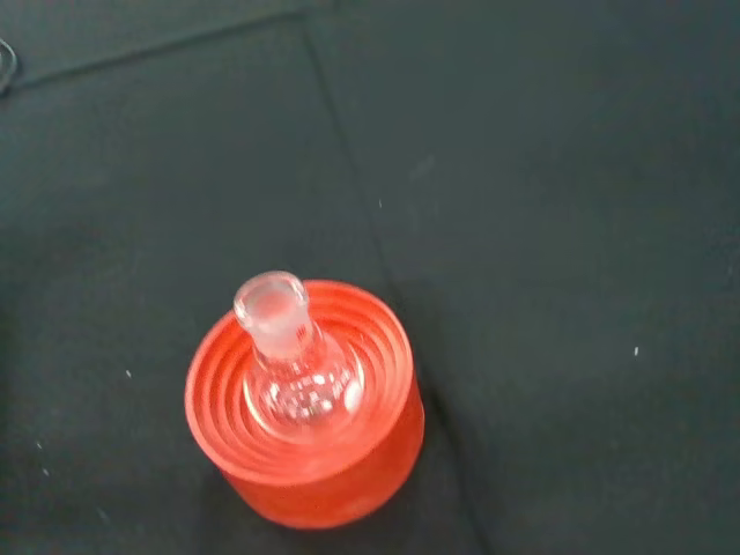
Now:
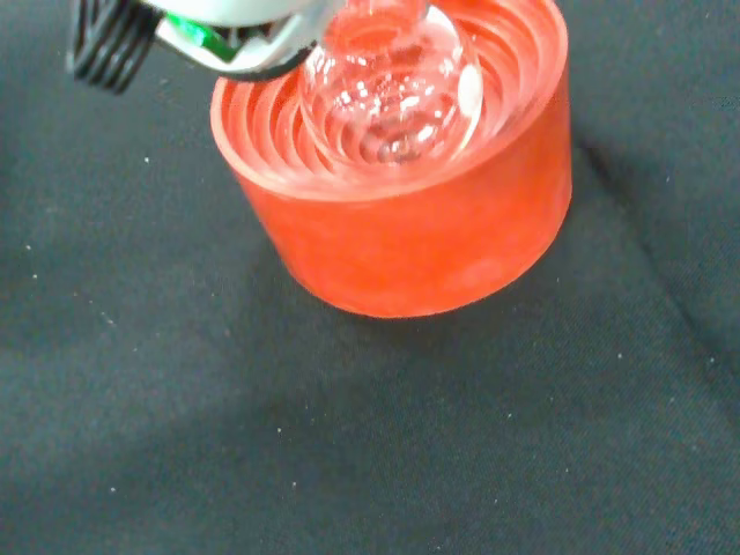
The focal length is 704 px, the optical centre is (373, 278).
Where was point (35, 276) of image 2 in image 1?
[45, 471]
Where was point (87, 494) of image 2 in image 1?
out of view
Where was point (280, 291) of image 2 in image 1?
[225, 499]
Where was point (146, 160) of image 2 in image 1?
[127, 373]
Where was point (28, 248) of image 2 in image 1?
[38, 445]
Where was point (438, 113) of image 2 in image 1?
[333, 411]
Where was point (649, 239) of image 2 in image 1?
[466, 478]
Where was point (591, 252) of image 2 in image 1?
[431, 484]
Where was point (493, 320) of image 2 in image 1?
[365, 533]
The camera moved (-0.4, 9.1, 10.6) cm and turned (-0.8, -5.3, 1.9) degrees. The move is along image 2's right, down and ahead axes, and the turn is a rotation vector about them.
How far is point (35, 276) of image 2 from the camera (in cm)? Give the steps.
Match in image 1: (45, 471)
Lens distortion: small
With the camera's turn undone = (45, 471) rotated by (0.8, 5.3, -1.9) degrees = (128, 463)
Parallax in y = 463 − 276 = 187 px
Pixels from centre = 463 − 278 = 185 px
Depth = (focal length × move down − pixels from centre × move ahead) / parallax = (704 × 9.1 − 185 × 10.6) / 187 = (6406.4 − 1961) / 187 = 4445.4 / 187 = 23.8 cm
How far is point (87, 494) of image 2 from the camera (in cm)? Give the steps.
Match in image 1: out of view, so can't triangulate
Estimated depth ≈ 18.6 cm
